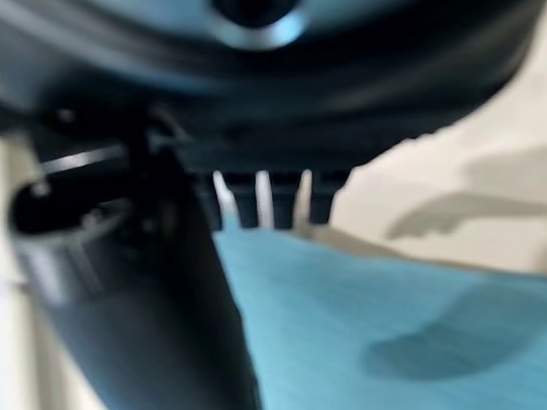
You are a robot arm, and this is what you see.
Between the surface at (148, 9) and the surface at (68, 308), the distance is 2.1 inches.
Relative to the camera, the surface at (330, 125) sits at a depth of 2.5 inches.
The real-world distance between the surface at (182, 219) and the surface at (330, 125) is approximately 1.4 inches.
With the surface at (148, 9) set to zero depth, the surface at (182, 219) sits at 0.8 inches.
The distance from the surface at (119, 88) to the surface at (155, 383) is 2.4 inches.
